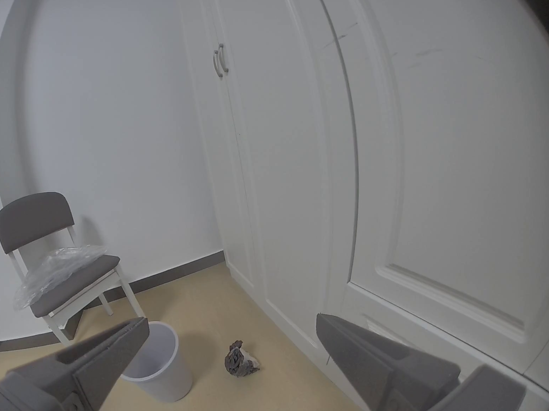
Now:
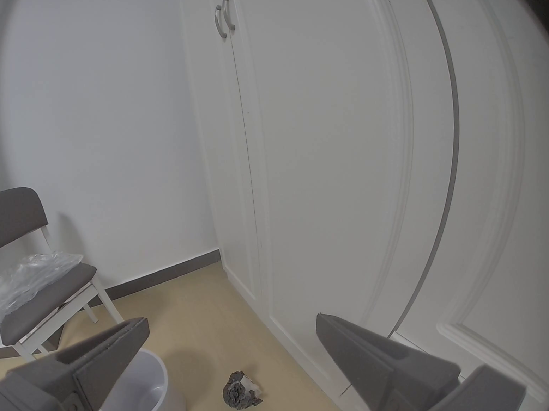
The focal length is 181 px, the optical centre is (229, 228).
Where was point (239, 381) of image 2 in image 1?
[238, 348]
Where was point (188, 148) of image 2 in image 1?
[195, 161]
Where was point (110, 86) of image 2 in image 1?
[129, 108]
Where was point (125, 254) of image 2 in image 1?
[140, 253]
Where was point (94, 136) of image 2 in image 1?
[116, 151]
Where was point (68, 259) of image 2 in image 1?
[96, 249]
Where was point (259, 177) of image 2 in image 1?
[250, 182]
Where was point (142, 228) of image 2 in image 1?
[155, 230]
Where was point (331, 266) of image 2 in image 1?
[301, 240]
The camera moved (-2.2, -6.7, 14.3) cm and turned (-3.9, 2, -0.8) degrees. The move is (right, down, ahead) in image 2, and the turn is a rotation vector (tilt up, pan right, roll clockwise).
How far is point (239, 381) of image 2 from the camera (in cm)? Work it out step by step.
Match in image 1: (238, 348)
Lens distortion: too large to triangulate
Estimated depth ≈ 41.0 cm
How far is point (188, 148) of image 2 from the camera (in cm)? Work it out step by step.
Match in image 1: (195, 161)
Lens distortion: too large to triangulate
Estimated depth ≈ 91.7 cm
